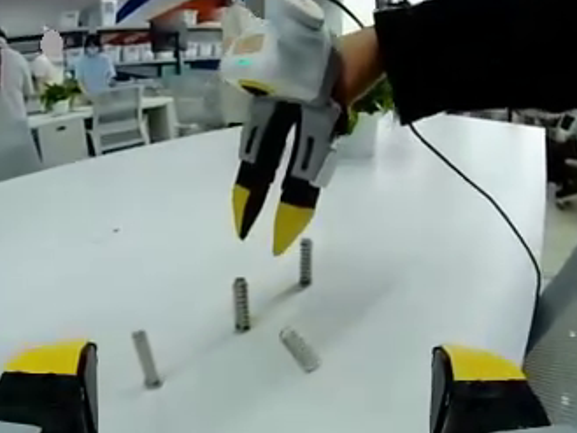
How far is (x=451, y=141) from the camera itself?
47.85 inches

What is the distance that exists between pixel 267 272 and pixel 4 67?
2.271 m

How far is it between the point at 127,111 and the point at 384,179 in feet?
8.944

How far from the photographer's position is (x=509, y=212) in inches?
23.67

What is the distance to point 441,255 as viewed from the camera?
1.589ft

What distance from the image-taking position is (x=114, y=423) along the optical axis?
236 millimetres

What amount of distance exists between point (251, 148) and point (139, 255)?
0.282 m

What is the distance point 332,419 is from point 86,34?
5714 mm

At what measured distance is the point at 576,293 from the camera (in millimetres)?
305

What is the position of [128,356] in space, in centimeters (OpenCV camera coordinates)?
(-14.7, 13.5, 30.9)

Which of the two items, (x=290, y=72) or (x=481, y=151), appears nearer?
(x=290, y=72)

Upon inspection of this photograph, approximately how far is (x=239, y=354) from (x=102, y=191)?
0.597m

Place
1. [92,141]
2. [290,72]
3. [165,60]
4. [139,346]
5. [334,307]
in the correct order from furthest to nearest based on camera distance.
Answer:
[165,60]
[92,141]
[334,307]
[139,346]
[290,72]

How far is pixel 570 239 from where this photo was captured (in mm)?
2127

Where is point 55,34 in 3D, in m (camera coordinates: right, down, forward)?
(-3.283, -2.498, 3.999)

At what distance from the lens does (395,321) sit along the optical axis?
1.186ft

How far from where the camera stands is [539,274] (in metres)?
0.409

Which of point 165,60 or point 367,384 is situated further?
point 165,60

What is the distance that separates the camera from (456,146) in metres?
1.146

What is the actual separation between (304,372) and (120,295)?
0.237 metres

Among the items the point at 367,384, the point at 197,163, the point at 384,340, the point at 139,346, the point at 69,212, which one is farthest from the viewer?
the point at 197,163

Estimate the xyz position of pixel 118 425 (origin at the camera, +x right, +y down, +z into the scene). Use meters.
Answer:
(-0.129, 0.167, 0.235)

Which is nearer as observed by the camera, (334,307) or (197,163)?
(334,307)
